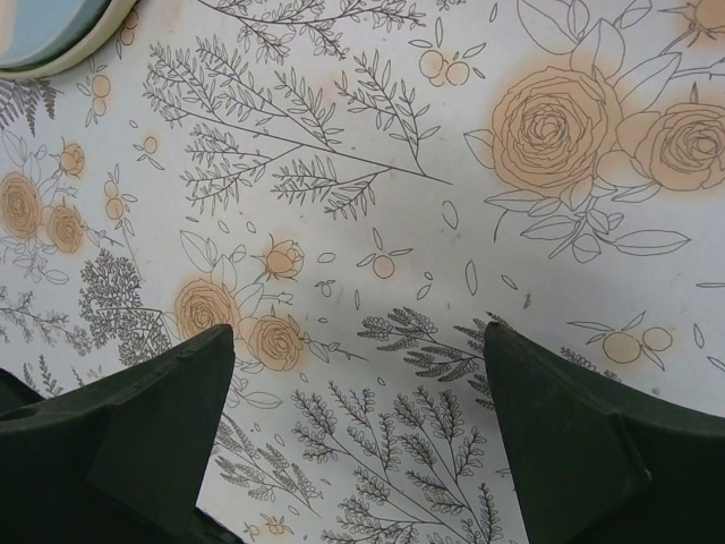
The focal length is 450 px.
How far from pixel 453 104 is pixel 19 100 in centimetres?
24.3

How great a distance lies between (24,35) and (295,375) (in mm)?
206

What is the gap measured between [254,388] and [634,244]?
0.559ft

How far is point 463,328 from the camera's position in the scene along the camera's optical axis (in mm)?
170

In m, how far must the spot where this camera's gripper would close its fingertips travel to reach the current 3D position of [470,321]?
0.047

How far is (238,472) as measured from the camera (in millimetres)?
227

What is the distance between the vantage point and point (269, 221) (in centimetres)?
19.6

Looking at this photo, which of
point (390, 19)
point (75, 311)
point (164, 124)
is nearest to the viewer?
point (390, 19)

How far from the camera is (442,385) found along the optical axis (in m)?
0.177

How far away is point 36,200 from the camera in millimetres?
254

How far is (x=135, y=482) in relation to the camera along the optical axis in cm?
8.4

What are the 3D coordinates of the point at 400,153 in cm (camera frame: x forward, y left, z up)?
(16.9, -1.4, 4.7)

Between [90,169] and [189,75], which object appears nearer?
[189,75]

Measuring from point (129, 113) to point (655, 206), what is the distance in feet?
0.752

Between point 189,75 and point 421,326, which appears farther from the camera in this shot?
point 189,75

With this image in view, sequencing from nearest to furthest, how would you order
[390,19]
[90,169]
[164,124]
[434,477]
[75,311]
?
[390,19] < [434,477] < [164,124] < [90,169] < [75,311]

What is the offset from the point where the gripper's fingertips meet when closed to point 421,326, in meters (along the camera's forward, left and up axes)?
(0.028, -0.025, -0.001)

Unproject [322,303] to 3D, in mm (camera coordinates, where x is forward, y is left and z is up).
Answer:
(192, 18, -11)

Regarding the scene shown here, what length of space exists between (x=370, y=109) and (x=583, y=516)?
145mm

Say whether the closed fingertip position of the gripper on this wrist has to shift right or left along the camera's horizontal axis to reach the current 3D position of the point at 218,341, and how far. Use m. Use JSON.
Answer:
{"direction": "left", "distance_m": 0.041}

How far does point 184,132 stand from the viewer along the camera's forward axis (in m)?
0.206

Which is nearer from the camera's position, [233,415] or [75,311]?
[233,415]

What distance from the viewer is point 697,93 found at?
13.2 cm

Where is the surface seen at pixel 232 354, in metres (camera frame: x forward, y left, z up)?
(0.148, 0.043, -0.026)

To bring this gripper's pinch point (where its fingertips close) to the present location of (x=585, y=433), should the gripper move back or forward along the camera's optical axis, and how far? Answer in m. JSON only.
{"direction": "back", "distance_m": 0.068}

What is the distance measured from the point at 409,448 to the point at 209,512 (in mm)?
129

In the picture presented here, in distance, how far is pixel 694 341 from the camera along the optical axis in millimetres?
142
